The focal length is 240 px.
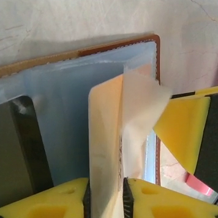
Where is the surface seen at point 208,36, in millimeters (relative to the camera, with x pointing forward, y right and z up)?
(185, 78, 57)

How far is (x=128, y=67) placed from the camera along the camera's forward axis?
0.382ft

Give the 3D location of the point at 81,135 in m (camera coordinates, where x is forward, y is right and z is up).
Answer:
(0.102, -0.012, -0.011)

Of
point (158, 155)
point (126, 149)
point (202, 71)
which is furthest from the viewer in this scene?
point (202, 71)

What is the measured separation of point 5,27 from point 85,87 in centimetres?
3.8

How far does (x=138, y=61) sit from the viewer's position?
0.12m

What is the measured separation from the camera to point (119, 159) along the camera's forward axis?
0.11 meters

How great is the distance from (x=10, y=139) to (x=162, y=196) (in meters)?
0.05

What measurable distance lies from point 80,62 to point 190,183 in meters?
0.17

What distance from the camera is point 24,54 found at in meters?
0.08

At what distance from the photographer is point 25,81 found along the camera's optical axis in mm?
78

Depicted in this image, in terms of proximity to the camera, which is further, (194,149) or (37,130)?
(194,149)

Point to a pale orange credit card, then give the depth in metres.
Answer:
(107, 130), 0.096 metres

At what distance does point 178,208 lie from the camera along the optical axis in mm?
70

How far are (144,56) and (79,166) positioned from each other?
0.07 m

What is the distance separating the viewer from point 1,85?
0.07 meters

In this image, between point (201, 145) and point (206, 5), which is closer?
point (201, 145)

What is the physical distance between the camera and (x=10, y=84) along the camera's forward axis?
0.244 feet
